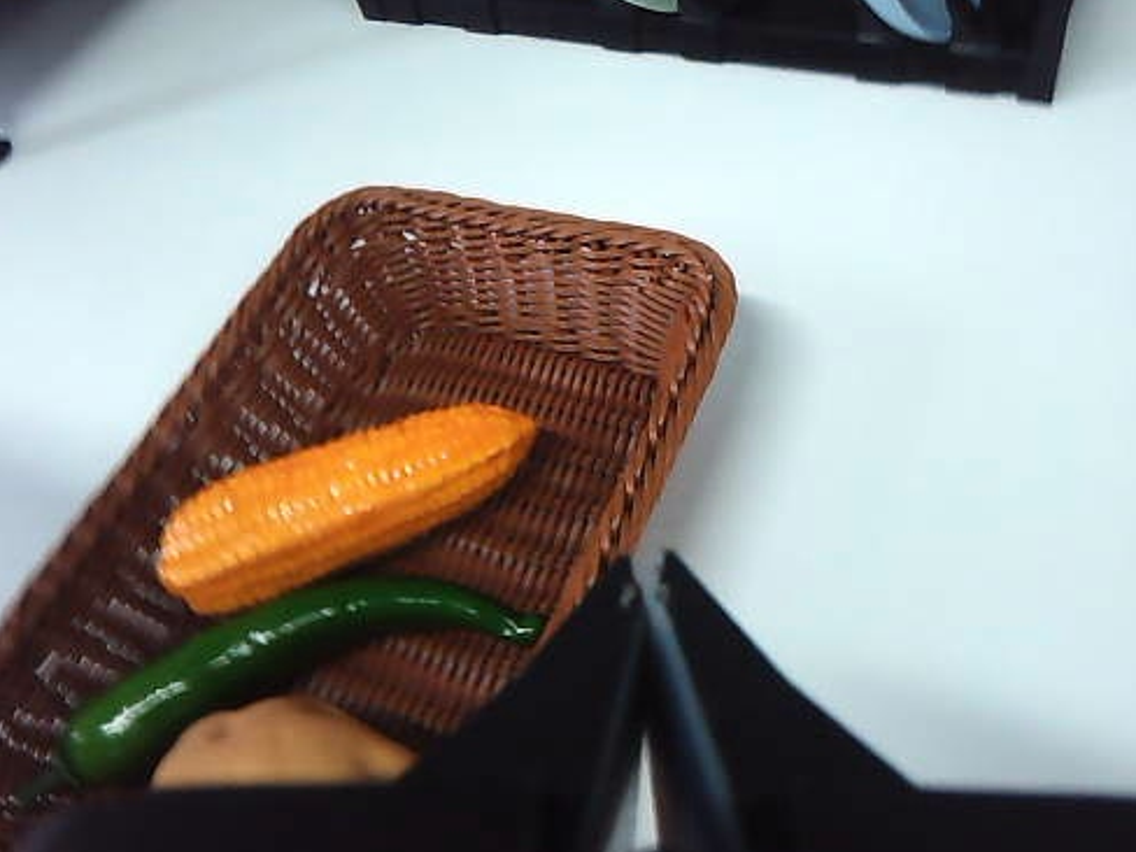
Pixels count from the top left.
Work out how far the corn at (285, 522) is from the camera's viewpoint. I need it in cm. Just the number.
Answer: 36.0
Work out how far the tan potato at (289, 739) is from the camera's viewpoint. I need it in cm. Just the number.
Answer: 30.6
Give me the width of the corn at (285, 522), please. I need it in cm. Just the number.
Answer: 4.2
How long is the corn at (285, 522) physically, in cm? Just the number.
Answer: 13.6
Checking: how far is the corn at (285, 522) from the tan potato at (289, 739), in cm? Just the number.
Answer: 8.0
